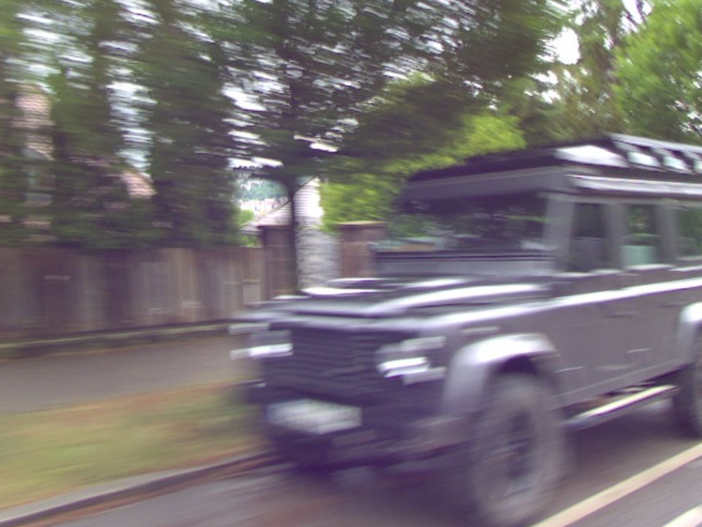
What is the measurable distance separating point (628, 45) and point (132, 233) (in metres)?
13.2

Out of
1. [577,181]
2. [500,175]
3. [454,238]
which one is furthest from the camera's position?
[454,238]

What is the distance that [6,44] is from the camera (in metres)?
6.82

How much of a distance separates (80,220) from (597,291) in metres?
6.31

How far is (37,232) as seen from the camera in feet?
29.6

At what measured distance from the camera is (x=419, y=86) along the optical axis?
675 centimetres

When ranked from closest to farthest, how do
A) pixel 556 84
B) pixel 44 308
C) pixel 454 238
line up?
pixel 454 238
pixel 44 308
pixel 556 84

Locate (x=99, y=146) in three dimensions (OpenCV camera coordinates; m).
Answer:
(-2.15, -0.96, 6.25)

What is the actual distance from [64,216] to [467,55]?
542 cm

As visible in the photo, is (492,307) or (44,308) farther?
(44,308)

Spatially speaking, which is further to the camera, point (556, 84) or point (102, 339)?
point (556, 84)

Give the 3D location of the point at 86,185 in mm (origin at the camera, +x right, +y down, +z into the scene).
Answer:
(-3380, -954, 9289)

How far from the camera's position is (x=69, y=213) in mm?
8939

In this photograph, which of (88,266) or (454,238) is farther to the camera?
(88,266)

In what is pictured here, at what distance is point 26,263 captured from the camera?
8.59 meters

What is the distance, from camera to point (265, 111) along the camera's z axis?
20.5 feet

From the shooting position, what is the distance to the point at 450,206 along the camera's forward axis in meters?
6.31

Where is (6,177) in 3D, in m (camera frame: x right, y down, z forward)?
(-4.10, -0.98, 8.58)

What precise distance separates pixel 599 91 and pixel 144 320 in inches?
643

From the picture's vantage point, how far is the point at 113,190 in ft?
31.1

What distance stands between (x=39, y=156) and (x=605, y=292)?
6.92m

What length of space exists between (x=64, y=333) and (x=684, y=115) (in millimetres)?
13514

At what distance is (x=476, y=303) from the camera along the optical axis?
4.20 m
